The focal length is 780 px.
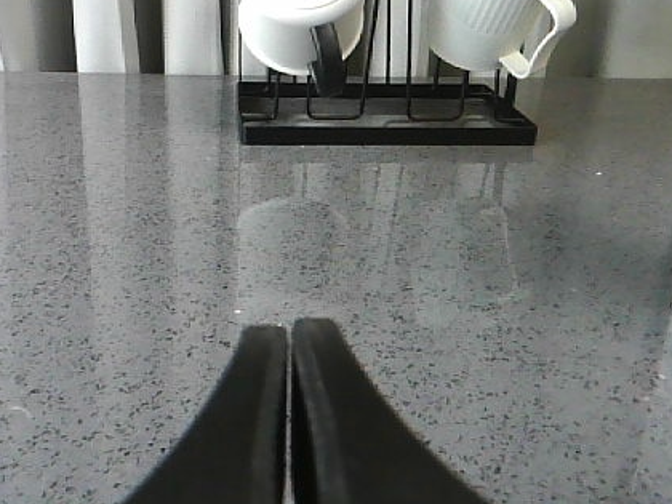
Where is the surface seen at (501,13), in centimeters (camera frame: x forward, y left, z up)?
(52.8, -11.3, 16.2)

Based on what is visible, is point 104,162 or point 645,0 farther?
point 645,0

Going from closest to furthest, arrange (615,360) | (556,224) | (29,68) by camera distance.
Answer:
(615,360), (556,224), (29,68)

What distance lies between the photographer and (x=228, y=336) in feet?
1.13

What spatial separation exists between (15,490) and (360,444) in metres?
0.22

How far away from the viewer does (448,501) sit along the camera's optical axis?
0.237 feet

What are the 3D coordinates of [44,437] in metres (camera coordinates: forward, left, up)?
(0.282, 0.103, -0.065)

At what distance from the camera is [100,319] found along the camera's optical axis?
0.35 meters

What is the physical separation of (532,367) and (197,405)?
0.14 meters

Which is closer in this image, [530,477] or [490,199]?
[530,477]

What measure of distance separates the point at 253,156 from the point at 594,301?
0.840 feet

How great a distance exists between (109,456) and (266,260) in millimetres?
154

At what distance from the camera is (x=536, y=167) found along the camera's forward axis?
554 mm

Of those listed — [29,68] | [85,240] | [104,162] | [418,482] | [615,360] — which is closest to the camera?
[418,482]

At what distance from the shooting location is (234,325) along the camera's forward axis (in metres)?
0.35

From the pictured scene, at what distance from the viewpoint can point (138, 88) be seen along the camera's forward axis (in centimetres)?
67.9

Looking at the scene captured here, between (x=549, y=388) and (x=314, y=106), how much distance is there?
0.39 metres

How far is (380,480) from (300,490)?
21 mm

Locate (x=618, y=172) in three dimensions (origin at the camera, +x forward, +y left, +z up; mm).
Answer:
(559, -198, 57)

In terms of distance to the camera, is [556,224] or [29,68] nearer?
[556,224]

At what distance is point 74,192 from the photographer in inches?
18.63

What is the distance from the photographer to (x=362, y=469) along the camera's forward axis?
7.6 cm

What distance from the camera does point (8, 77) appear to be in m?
0.69
